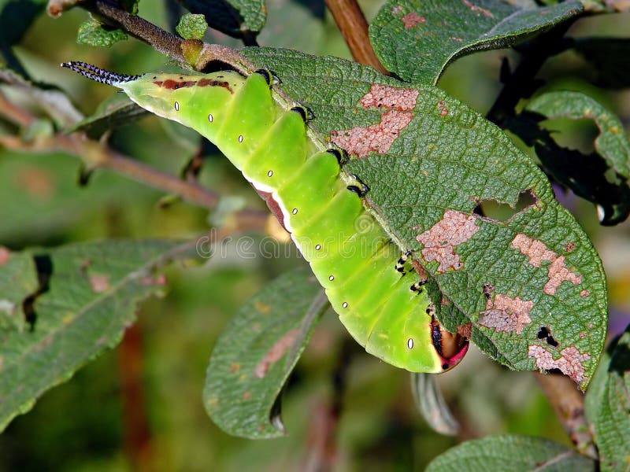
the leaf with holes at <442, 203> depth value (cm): 13.6
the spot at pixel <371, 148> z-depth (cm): 13.8
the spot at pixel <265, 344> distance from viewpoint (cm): 17.5
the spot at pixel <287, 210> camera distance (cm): 15.6
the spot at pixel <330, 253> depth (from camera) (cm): 15.4
